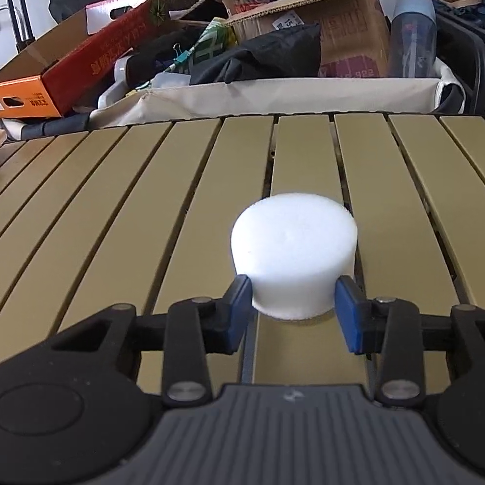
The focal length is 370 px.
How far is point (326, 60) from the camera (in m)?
0.51
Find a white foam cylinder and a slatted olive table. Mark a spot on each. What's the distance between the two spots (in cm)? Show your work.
White foam cylinder: pixel (293, 249), depth ≈ 15.2 cm
Slatted olive table: pixel (420, 186), depth ≈ 27.8 cm
Offset in the image plane ≈ 10.4 cm
Depth offset = 27.8 − 15.2 = 12.6 cm
Straight-line distance = √(offset in the image plane² + depth offset²) = √(10.4² + 12.6²) = 16.3 cm
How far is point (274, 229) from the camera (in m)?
0.16
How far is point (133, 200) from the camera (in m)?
0.28
